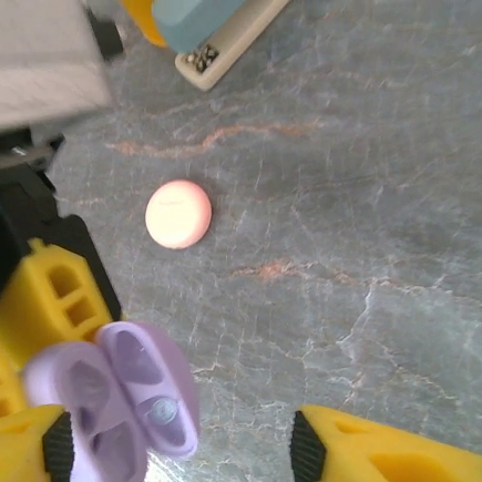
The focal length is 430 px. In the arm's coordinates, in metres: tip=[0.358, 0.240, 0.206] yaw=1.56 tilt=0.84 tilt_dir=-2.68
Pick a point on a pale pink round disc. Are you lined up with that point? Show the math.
Pale pink round disc: at (177, 216)
Where the gripper would land if lowered straight down: (325, 397)
Gap right in the image ≈ -0.085 m
Gap up in the image ≈ 0.120 m
Image right, in the arm's axes = (cos(yaw), sin(yaw)) = (cos(1.56), sin(1.56)) = (0.011, 1.000)
Image up, in the arm's axes = (-sin(yaw), cos(yaw)) = (-1.000, 0.011)
Move = gap right × image right + gap up × image up = -0.085 × (0.011, 1.000) + 0.120 × (-1.000, 0.011) = (-0.121, -0.084) m
Target = tip + move = (0.358, 0.240) + (-0.121, -0.084) = (0.237, 0.156) m
Distance to move = √((-0.121)² + (-0.084)²) = 0.147 m
Lined up (within 0.02 m)? 0.147 ≥ 0.02, so no
